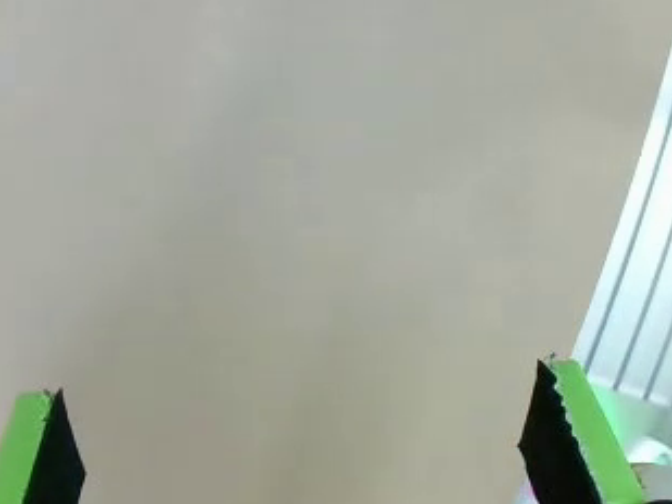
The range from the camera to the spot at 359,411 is 35cm.
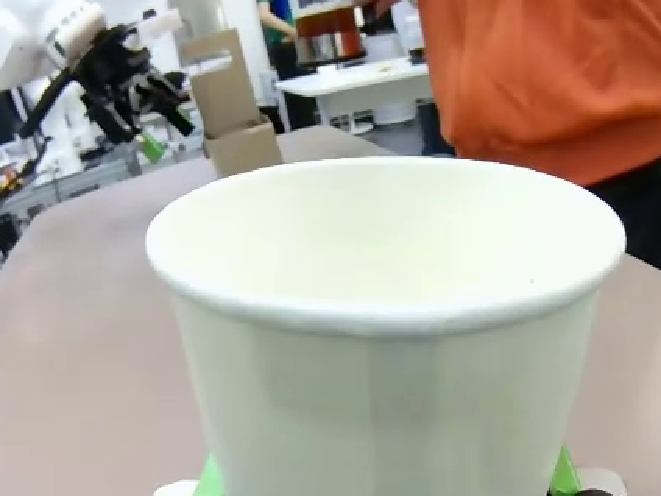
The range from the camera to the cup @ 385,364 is 6cm.
